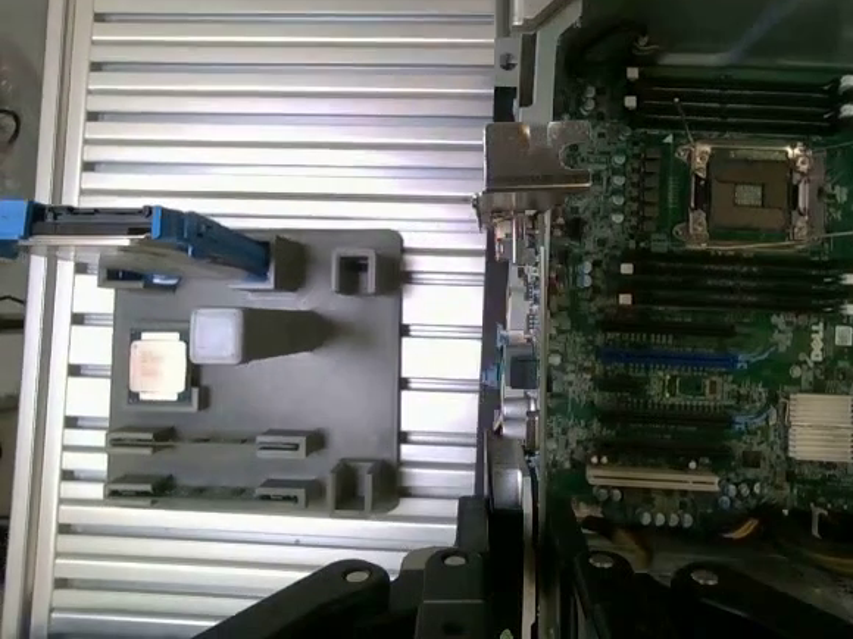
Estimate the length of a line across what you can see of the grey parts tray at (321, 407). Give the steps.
Actual size ~ 21.3 cm
Edges: (113, 363), (398, 372)
Apparent size = sqrt((398 - 113)**2 + (372 - 363)**2) = 285 px
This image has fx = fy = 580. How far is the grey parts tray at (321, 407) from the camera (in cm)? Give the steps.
Distance from the camera = focal length * actual size / apparent size = 580 * 21.3 / 285 = 43.3 cm
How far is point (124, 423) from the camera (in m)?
0.42
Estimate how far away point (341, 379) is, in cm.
41.9
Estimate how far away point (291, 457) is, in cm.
39.7
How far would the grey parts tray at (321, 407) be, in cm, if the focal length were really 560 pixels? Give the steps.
Distance from the camera = focal length * actual size / apparent size = 560 * 21.3 / 285 = 41.9 cm
